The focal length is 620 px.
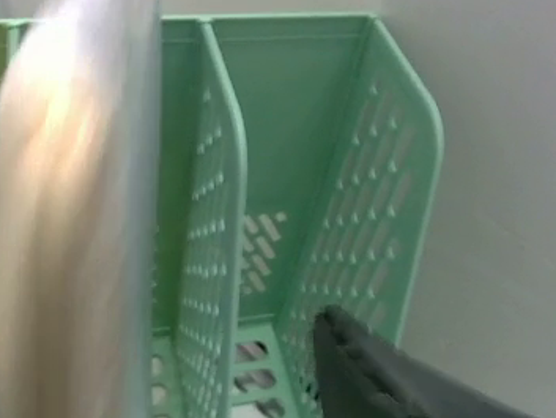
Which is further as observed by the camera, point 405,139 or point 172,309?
point 172,309

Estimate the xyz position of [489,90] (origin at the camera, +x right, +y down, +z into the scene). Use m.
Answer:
(0.089, -0.050, 0.277)

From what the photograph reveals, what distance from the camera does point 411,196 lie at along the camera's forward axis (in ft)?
0.889

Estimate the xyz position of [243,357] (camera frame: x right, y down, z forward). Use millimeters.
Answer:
(-26, 108, 452)

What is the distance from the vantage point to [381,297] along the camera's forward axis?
0.302 metres

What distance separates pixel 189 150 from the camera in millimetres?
313

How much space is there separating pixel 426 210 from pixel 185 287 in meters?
0.169

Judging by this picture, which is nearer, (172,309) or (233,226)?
(233,226)

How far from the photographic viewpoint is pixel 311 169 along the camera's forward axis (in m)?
0.351

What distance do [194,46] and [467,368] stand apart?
0.237 metres

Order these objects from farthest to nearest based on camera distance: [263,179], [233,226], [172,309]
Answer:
[172,309] → [263,179] → [233,226]

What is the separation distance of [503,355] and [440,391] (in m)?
0.271

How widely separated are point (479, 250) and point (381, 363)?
0.757 feet

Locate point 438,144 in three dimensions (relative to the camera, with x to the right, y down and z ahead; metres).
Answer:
(0.062, -0.025, 0.250)

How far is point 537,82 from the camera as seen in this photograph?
0.262 meters

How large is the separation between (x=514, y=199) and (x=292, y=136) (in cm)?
11.1

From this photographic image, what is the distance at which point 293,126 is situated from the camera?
32.6 cm

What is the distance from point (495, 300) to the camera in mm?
329

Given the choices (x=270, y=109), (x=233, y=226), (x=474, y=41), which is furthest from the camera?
(x=270, y=109)

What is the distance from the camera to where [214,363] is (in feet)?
0.984

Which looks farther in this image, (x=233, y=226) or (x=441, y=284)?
(x=441, y=284)

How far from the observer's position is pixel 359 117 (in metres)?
0.309

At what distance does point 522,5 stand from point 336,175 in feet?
0.409
